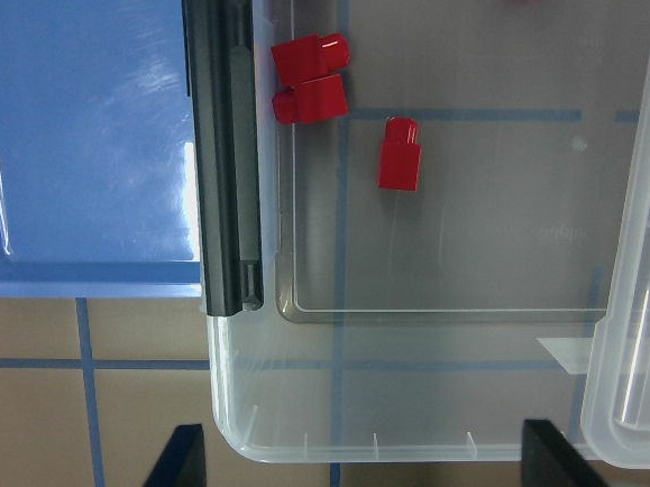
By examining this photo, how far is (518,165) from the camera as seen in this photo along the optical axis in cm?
45.8

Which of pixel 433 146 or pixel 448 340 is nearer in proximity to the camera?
pixel 433 146

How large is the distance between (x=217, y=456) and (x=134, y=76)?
36.9 centimetres

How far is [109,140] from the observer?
445 mm

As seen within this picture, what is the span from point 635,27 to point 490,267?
234 mm

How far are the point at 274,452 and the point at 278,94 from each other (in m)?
0.263

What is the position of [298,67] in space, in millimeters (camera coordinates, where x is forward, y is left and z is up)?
(400, 21, 135)

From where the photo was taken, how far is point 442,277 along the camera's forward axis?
481mm

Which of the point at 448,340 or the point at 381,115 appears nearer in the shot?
the point at 381,115

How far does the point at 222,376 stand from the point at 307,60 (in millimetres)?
242

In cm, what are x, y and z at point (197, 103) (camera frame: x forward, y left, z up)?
(26.2, 6.5, 7.1)

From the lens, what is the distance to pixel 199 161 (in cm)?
27.0

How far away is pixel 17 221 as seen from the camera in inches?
18.10

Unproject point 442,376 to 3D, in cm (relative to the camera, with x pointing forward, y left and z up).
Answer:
(49.8, -11.3, -12.8)

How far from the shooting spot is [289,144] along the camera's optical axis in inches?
17.58

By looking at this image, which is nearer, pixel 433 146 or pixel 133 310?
pixel 433 146

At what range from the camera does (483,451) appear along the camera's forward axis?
1.057 ft

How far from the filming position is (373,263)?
475 mm

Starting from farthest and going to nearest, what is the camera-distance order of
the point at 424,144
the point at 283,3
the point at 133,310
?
the point at 133,310 → the point at 424,144 → the point at 283,3

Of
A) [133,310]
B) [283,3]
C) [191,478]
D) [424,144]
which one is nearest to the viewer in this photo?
[191,478]

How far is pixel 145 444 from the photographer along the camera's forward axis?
51.9 cm

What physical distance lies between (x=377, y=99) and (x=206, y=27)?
0.213 meters

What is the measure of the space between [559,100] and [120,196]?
38.9cm
